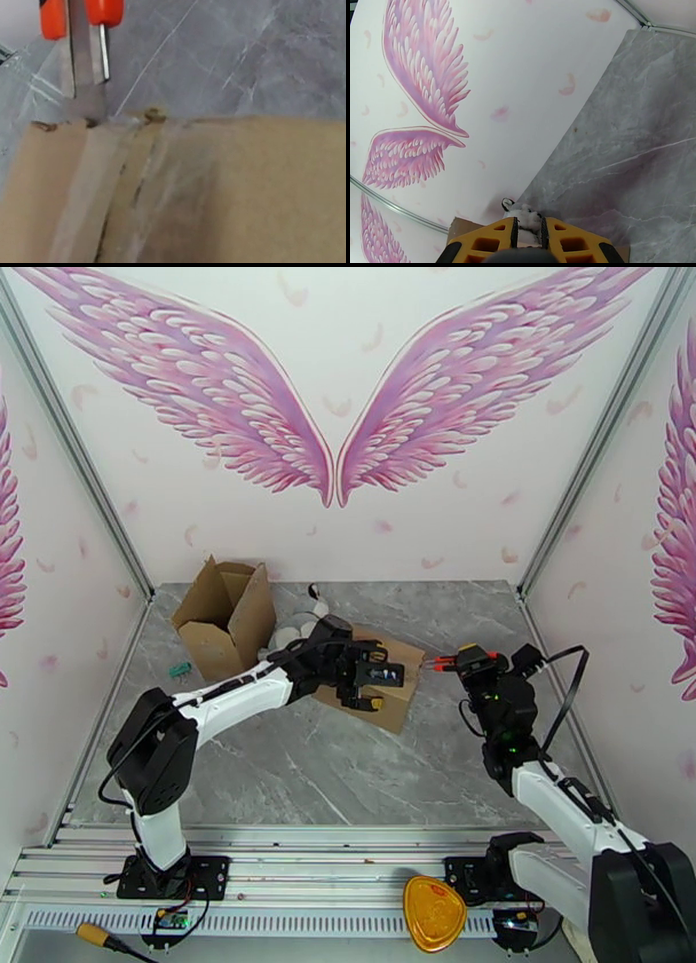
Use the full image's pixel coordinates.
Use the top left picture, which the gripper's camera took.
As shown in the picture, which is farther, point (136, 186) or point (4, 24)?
point (4, 24)

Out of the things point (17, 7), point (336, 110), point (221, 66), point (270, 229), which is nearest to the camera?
point (270, 229)

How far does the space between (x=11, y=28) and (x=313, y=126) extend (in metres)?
0.647

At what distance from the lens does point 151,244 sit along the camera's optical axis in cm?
9.6

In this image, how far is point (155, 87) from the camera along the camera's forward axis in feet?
1.220

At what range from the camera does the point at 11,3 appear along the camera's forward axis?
596mm

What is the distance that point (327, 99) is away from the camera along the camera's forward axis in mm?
270

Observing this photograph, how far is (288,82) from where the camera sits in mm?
295

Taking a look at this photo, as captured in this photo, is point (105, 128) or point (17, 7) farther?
point (17, 7)

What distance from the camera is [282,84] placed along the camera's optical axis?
296mm

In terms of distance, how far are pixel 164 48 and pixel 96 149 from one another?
284 millimetres

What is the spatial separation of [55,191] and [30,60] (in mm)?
467

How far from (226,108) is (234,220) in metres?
0.232

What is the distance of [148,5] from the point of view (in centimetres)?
43.9

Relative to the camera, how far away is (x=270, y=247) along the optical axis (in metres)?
0.081

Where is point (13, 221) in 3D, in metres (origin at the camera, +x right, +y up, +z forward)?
(-0.053, -0.028, 0.129)

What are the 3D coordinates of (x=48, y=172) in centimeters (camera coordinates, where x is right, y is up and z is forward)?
(-4.0, -1.2, 12.8)
